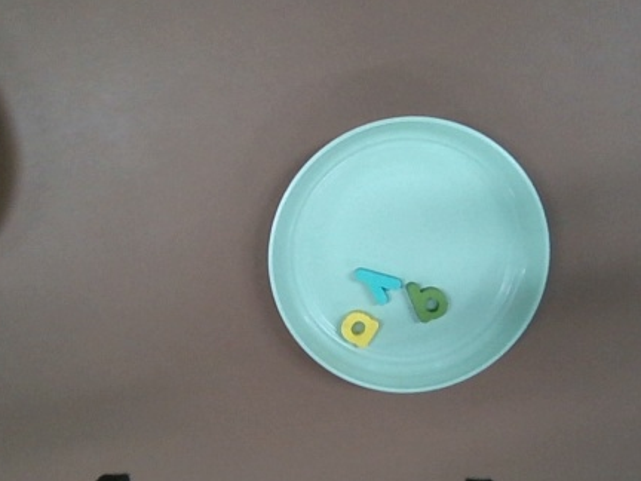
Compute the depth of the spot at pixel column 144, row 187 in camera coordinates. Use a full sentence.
The range from the camera to the spot at pixel column 144, row 187 is 42.7 cm.
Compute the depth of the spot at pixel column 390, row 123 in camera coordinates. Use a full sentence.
The range from the camera to the spot at pixel column 390, row 123 is 39.4 cm.
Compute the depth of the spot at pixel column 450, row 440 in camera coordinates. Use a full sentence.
The range from the camera to the spot at pixel column 450, row 440 is 45.3 cm.
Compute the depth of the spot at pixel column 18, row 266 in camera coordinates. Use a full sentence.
The range from the camera to the spot at pixel column 18, row 266 is 44.1 cm.
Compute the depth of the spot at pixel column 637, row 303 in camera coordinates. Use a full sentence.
The range from the camera to the spot at pixel column 637, row 303 is 42.8 cm.
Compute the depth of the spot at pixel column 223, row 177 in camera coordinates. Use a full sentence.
The range from the camera to the spot at pixel column 223, row 177 is 42.4 cm.
